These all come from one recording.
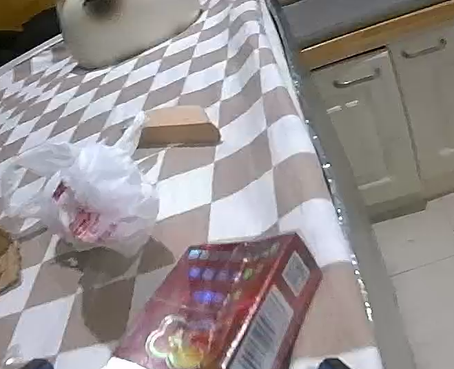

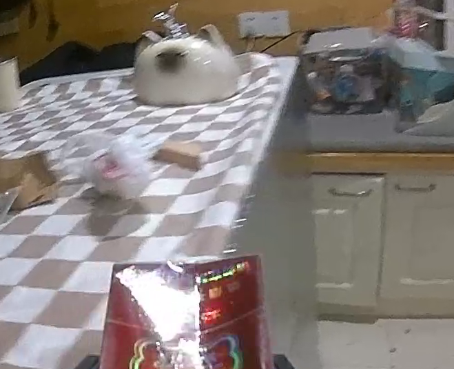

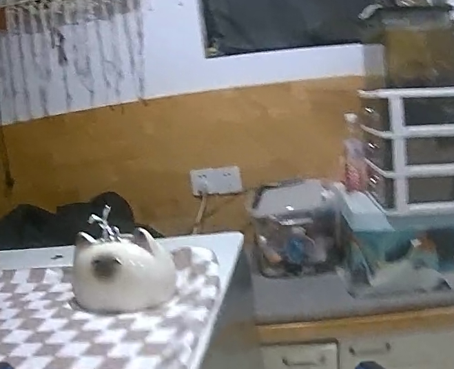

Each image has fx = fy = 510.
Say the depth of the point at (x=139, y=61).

172.2 cm

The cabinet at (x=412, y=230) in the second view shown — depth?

127.8 cm

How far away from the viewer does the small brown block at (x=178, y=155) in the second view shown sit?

54.0 cm

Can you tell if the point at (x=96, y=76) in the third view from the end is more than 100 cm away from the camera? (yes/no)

no

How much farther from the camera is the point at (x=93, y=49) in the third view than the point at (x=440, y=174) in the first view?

51.6 cm

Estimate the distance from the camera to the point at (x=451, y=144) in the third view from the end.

116.0 cm

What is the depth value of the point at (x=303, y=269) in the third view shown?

139.8 cm

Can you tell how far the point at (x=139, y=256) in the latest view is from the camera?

76.2 cm

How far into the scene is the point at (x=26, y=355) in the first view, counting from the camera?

23.1 cm

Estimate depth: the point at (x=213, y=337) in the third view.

66.1 cm

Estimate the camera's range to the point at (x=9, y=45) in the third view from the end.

129.6 cm

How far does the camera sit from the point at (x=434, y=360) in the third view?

116.7 cm

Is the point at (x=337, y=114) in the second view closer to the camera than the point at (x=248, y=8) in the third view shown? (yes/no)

yes

